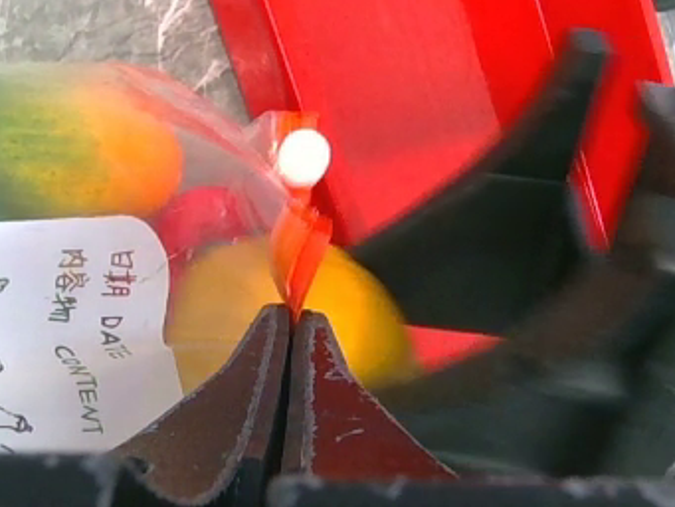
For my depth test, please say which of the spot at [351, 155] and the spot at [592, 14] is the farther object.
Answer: spot at [592, 14]
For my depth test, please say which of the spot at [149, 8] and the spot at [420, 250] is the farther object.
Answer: spot at [149, 8]
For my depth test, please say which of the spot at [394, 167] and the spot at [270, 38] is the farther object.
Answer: spot at [394, 167]
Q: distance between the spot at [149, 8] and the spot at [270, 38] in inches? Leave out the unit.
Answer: 3.3
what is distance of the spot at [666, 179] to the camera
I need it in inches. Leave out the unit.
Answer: 6.3
